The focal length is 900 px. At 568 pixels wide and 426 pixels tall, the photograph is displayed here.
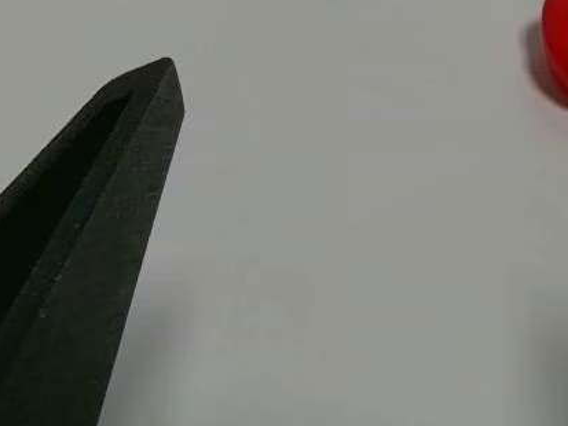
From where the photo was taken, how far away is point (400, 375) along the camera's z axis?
21.4cm

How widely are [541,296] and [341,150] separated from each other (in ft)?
0.242

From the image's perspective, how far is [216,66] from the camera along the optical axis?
292mm

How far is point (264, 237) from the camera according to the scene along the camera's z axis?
0.244 meters

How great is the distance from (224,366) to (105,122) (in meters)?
0.110

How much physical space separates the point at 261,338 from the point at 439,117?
9.3 cm

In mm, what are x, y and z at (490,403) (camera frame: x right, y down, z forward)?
(48, 44, 207)

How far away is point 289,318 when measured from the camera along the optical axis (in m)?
0.227

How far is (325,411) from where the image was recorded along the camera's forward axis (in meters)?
0.209

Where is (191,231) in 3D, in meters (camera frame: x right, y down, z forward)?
(-0.023, 0.004, 0.247)

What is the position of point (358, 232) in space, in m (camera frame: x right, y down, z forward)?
(0.021, 0.005, 0.244)

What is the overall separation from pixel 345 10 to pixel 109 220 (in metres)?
0.215

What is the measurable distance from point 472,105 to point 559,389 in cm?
10.2

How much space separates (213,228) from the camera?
0.247 meters

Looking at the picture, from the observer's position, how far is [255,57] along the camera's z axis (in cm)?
29.5

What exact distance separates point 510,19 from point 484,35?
13 mm

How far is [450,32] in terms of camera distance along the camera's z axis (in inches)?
11.81

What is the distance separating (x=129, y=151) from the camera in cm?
11.6
